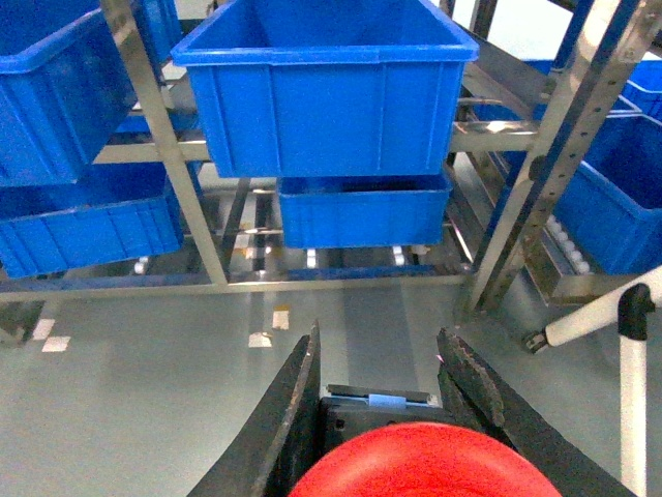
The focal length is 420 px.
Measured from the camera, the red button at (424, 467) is 2.6 inches away.
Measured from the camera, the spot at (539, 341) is 45.0 inches away.
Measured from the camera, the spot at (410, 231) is 42.0 inches away.
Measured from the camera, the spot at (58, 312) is 50.1 inches away.
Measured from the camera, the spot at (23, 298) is 40.1 inches away.
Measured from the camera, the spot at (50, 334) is 48.1 inches away.
